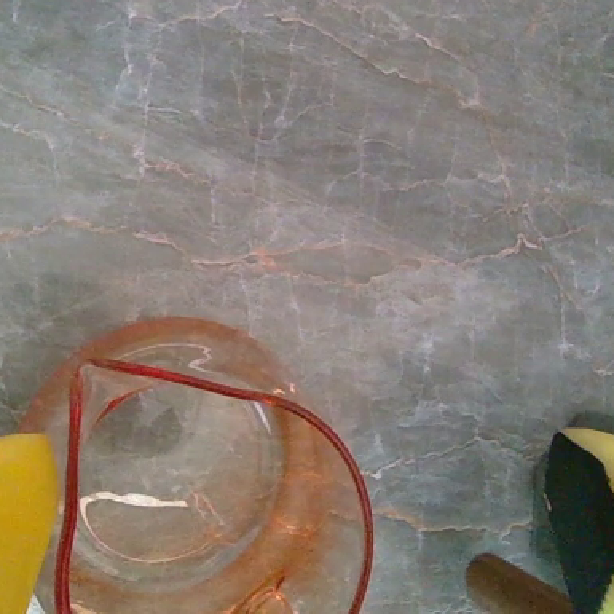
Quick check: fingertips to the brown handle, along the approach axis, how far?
Around 3.5 inches.
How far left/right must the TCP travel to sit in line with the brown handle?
Right 3.0 inches.
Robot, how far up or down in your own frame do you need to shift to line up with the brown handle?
Down 6.1 inches.
